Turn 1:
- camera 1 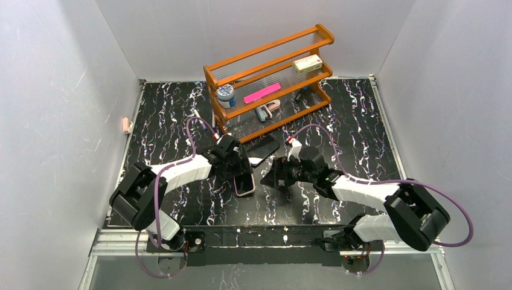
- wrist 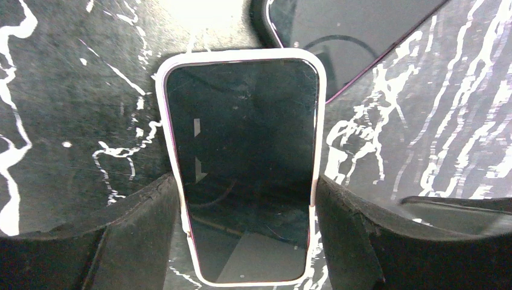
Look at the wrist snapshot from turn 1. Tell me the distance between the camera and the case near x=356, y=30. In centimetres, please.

From the lens, the case near x=356, y=30 is about 14.3 cm away.

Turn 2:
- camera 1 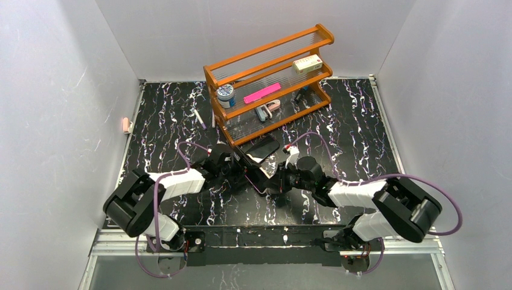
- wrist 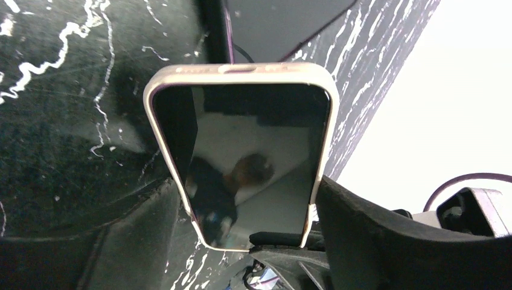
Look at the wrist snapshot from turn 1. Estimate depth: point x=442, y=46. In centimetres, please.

The distance between the lens and point x=442, y=46 is 19.0 cm.

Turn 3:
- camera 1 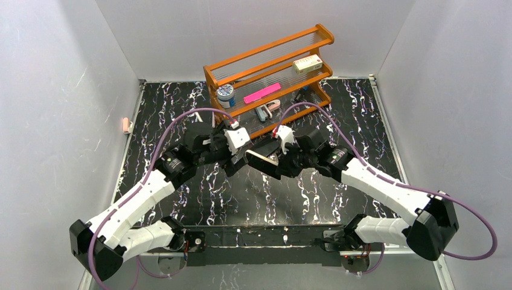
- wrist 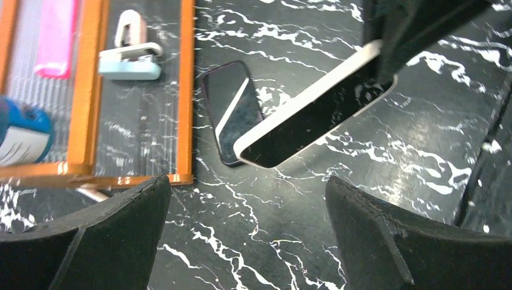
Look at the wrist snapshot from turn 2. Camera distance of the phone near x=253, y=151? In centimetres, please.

The range from the camera to the phone near x=253, y=151 is 11.5 cm.

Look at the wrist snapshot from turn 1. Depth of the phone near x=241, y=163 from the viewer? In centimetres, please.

The phone near x=241, y=163 has a depth from the camera of 13.5 cm.

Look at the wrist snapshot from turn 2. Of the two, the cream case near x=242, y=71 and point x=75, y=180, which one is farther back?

Measured from the camera, the farther of the cream case near x=242, y=71 and point x=75, y=180 is point x=75, y=180.

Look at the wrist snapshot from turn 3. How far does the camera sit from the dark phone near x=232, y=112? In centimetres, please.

The dark phone near x=232, y=112 sits 37.5 cm from the camera.

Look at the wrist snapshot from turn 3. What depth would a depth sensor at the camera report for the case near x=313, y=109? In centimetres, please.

The distance between the lens and the case near x=313, y=109 is 21.2 cm.

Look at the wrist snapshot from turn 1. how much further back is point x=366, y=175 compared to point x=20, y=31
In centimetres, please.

The additional distance from the camera to point x=366, y=175, beyond point x=20, y=31, is 12.7 cm.

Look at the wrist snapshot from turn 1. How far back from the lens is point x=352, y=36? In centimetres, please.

The estimated depth of point x=352, y=36 from the camera is 14.3 cm.

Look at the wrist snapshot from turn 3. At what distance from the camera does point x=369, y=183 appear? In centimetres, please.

Seen from the camera, point x=369, y=183 lies at a depth of 32.4 cm.

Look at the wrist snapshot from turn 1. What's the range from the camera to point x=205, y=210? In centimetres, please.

The camera is separated from point x=205, y=210 by 14.5 cm.

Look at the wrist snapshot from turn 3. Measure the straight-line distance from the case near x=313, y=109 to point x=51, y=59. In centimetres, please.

The distance from the case near x=313, y=109 to point x=51, y=59 is 26.0 cm.

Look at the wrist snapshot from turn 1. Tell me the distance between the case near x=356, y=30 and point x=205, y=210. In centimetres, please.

The distance separating the case near x=356, y=30 and point x=205, y=210 is roughly 13.0 cm.

